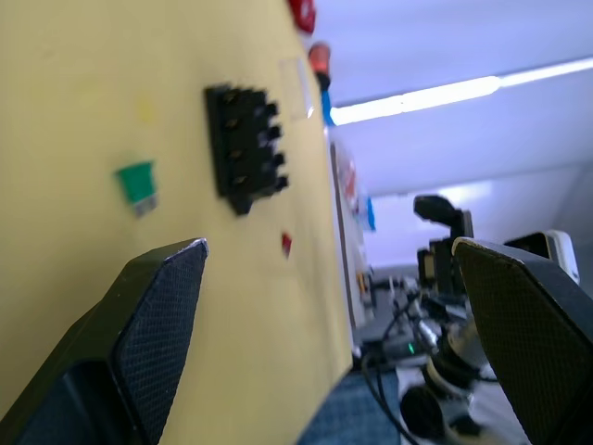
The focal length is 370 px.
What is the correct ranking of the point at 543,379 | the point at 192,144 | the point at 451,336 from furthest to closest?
the point at 451,336 → the point at 192,144 → the point at 543,379

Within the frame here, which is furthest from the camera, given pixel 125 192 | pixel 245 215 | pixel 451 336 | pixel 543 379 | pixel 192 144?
pixel 451 336

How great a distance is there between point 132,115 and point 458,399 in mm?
449

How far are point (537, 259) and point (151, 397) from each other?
0.267 feet

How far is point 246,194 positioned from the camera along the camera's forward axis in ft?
0.702

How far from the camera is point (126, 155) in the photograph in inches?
5.03

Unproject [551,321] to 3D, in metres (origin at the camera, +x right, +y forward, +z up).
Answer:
(0.045, 0.062, -0.018)

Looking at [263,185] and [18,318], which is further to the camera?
[263,185]

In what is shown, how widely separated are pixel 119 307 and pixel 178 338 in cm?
1.9

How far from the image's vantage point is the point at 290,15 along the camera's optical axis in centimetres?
58.6

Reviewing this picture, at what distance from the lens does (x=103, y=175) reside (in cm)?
11.6

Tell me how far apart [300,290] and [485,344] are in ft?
0.901

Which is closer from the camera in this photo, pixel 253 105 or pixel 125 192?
pixel 125 192

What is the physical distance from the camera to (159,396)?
0.225 feet

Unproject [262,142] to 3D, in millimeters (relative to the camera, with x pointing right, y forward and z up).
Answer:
(-19, 218, 45)

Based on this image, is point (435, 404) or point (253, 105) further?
point (435, 404)

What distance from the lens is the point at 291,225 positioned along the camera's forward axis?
356 millimetres

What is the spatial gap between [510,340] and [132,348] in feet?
0.239

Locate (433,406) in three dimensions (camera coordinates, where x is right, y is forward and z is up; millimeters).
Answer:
(164, 425, -223)

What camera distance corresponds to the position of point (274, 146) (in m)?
0.223

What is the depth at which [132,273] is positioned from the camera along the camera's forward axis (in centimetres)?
7.2

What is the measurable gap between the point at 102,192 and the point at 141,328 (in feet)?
0.218

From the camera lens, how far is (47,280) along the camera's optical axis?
0.293ft
